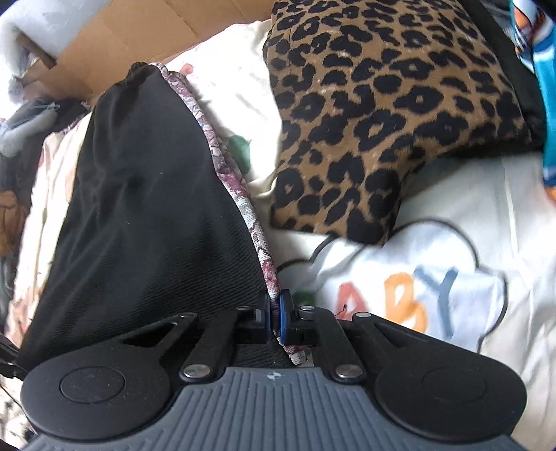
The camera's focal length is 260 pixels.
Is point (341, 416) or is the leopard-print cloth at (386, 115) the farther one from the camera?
the leopard-print cloth at (386, 115)
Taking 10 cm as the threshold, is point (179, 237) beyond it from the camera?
yes
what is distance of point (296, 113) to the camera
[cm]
approximately 18.0 cm
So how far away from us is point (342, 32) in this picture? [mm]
approximately 140 mm
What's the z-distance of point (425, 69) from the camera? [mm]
approximately 116 mm
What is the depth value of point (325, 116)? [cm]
approximately 16.3 cm
